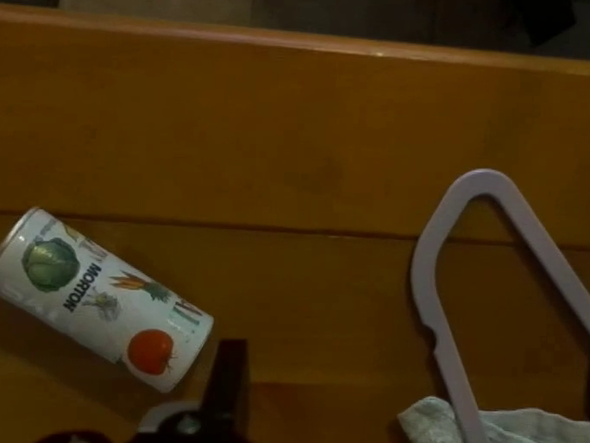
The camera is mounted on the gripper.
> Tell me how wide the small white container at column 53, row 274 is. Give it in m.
0.037 meters
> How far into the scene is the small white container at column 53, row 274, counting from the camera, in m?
0.251 meters
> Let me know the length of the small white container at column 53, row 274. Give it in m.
0.088 meters
